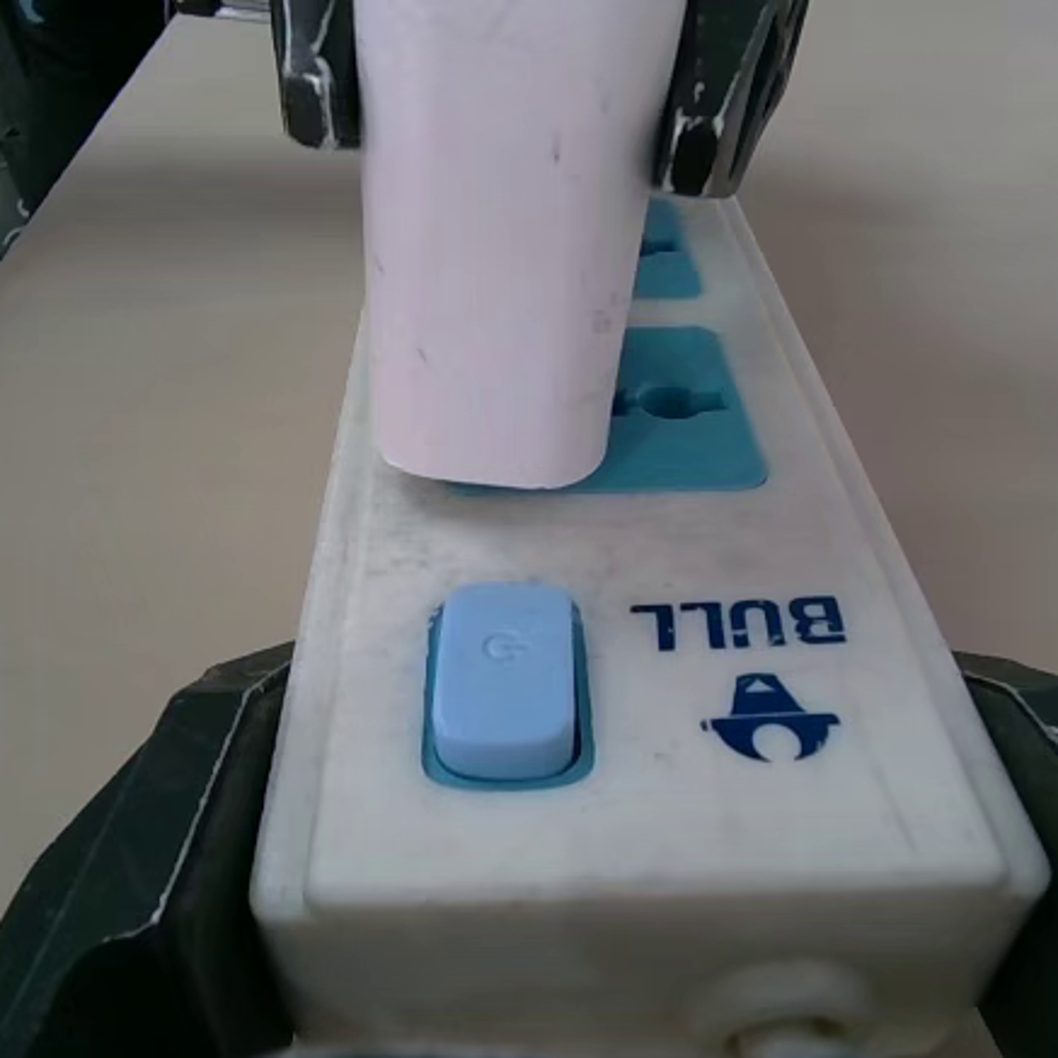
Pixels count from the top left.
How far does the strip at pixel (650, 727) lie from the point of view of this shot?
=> Roughly 2.9 inches from the viewpoint.
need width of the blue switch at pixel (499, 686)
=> Approximately 0.5 inches.
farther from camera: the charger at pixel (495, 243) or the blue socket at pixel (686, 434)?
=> Looks like the blue socket.
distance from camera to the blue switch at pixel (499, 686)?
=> Close to 2.9 inches.
